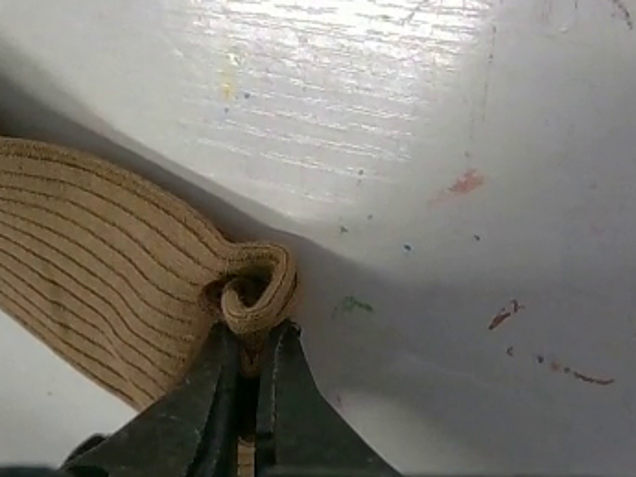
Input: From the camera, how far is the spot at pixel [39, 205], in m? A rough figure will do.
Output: 0.17 meters
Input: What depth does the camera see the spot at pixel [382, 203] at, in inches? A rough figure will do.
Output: 5 inches
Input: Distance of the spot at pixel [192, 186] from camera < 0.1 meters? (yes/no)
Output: No
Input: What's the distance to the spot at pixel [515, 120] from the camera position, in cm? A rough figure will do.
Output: 11 centimeters
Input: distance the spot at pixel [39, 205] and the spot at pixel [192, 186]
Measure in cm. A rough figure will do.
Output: 4 centimeters
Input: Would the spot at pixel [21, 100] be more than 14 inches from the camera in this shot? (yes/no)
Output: No
